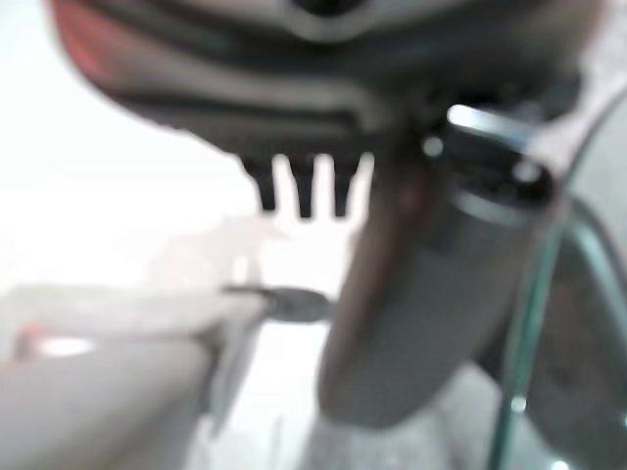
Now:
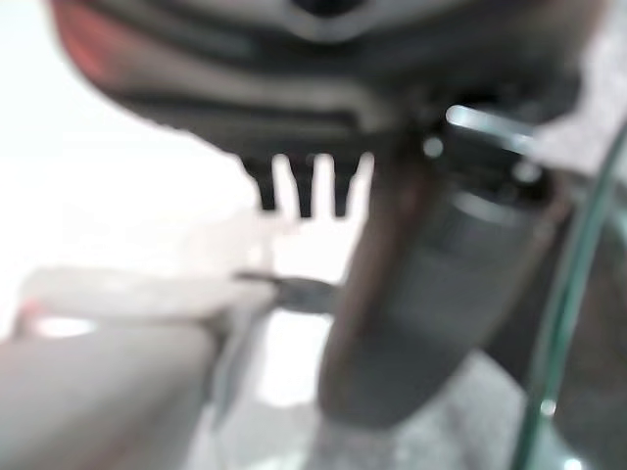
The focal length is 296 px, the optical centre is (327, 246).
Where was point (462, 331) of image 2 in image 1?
on the gripper
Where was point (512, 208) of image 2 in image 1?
on the gripper
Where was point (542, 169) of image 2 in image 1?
on the gripper
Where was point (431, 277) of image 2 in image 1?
on the gripper
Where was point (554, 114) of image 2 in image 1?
on the gripper
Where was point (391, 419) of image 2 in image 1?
on the gripper
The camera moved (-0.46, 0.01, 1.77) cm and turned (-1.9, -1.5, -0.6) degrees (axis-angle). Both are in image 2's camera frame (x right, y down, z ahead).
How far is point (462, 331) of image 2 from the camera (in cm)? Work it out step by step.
Same point in image 1: it moves with the camera, so can't triangulate
Depth by eye ≈ 6.0 cm
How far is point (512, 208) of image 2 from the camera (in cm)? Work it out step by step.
Same point in image 1: it moves with the camera, so can't triangulate
Depth by eye ≈ 4.6 cm
